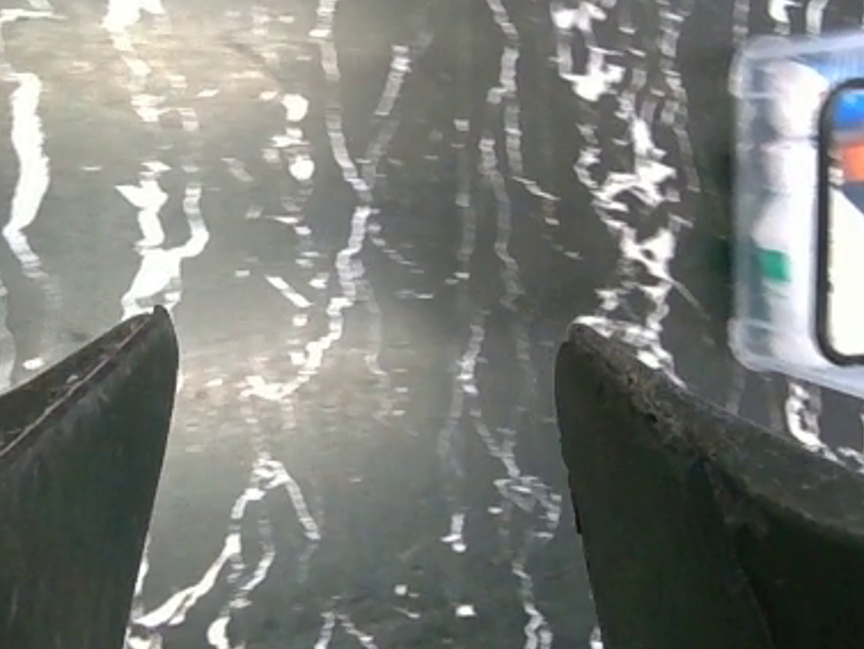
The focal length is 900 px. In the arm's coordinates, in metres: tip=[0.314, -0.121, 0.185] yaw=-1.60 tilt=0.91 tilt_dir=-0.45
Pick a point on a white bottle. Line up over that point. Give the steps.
White bottle: at (787, 219)
Going straight down, the gripper lands at: (131, 245)
Gap right in the picture ≈ 0.277 m
Gap up in the picture ≈ 0.002 m
Picture right, in the arm's axes = (cos(yaw), sin(yaw)) = (cos(-1.60), sin(-1.60)) = (-0.029, -1.000)
Picture up, in the arm's axes = (-sin(yaw), cos(yaw)) = (1.000, -0.029)
Move = gap right × picture right + gap up × picture up = 0.277 × (-0.029, -1.000) + 0.002 × (1.000, -0.029) = (-0.006, -0.277) m
New position = tip + move = (0.314, -0.121) + (-0.006, -0.277) = (0.308, -0.398) m
Distance to move = √((-0.006)² + (-0.277)²) = 0.277 m
Lined up before moving (within 0.02 m)? 0.277 ≥ 0.02, so no
